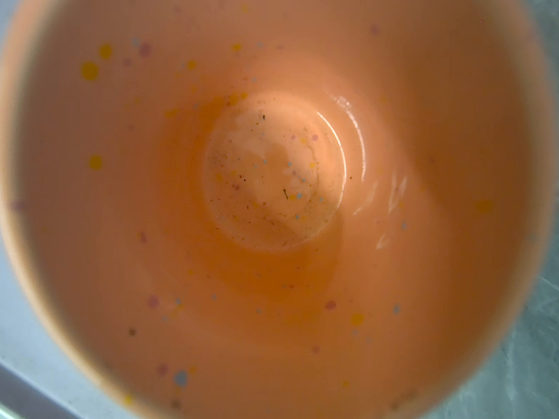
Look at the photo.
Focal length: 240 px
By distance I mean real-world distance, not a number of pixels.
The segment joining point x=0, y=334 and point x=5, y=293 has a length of 27 mm.
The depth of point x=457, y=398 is 159 mm.
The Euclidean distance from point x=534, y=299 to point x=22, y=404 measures 321 mm.
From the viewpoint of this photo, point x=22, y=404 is 147 mm away.
